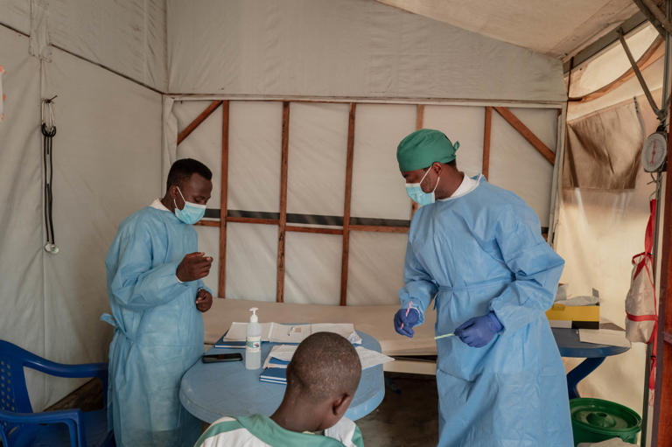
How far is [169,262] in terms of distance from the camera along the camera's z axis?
1.86 m

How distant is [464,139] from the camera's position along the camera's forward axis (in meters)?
3.89

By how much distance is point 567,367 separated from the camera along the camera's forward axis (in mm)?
3621

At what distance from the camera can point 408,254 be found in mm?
2088

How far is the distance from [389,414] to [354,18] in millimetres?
3164

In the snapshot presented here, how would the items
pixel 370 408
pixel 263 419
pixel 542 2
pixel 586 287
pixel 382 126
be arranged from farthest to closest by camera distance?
pixel 382 126, pixel 586 287, pixel 542 2, pixel 370 408, pixel 263 419

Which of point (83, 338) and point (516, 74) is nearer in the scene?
point (83, 338)

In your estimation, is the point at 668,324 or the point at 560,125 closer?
the point at 668,324

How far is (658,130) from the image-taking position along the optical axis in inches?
85.8

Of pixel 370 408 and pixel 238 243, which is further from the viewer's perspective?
pixel 238 243

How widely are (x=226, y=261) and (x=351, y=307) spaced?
4.02 feet

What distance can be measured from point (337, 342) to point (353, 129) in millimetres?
3144

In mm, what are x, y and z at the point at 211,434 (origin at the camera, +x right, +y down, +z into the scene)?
(-255, 431, 934)

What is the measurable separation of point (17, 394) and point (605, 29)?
3823 millimetres

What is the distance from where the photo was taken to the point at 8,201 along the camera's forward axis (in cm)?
245

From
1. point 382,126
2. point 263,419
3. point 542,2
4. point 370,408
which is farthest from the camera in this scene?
point 382,126

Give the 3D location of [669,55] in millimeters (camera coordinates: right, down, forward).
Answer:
(1484, -747, 2029)

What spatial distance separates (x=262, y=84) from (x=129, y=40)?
1.07 m

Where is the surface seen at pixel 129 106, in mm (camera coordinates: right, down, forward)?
(-1607, -914, 3559)

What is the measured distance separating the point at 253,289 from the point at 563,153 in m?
2.91

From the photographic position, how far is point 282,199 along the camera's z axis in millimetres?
4059

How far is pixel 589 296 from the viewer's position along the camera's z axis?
2.73 metres

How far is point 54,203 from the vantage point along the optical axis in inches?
110
